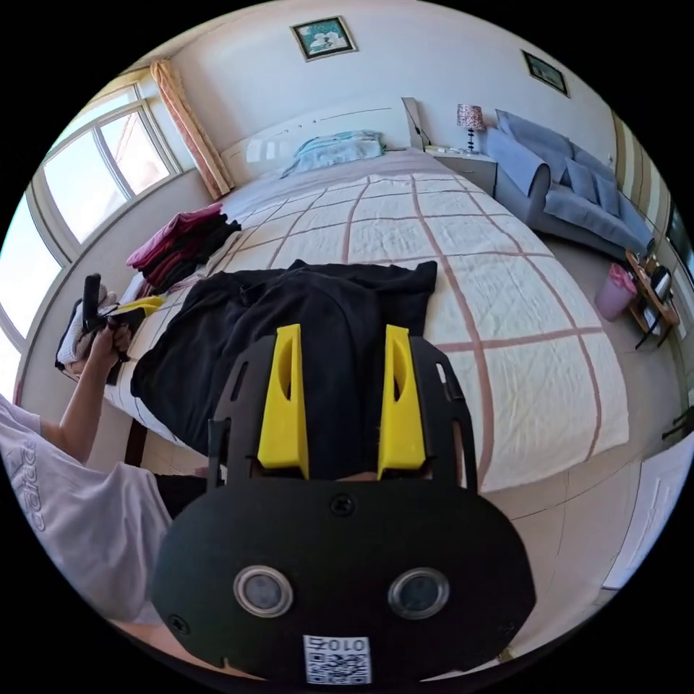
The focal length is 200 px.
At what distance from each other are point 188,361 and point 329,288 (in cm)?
30.8

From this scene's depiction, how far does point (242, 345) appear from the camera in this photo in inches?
11.38

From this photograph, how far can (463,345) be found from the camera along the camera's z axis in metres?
0.223

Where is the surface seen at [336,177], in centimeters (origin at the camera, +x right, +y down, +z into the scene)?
(-6.0, -91.6, 81.0)

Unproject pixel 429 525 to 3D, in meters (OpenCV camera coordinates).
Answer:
(0.021, 0.045, 0.039)

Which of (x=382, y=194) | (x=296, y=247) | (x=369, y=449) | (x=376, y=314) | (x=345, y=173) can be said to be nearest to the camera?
(x=369, y=449)

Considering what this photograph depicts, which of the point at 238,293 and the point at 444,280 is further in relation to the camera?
the point at 238,293

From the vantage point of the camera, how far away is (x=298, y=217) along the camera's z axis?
0.573 meters

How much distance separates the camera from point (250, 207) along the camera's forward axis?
875 mm

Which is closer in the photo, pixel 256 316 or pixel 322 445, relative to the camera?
pixel 322 445

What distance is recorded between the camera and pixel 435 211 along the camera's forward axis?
0.422 m

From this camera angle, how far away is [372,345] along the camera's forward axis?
0.246 m

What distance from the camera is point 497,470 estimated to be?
0.169m

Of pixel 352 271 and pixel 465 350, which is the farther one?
pixel 352 271

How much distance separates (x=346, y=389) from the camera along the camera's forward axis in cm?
22.8

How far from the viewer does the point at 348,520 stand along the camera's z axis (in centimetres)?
4.2

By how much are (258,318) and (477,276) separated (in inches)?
14.10

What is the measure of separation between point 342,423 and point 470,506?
180mm

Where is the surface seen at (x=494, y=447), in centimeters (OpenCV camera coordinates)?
(15.7, 9.9, 16.9)

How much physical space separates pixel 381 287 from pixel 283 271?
223 millimetres

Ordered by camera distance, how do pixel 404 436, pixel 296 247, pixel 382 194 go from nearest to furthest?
pixel 404 436
pixel 296 247
pixel 382 194

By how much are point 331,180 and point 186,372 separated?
1054 mm

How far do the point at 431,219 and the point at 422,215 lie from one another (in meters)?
0.035
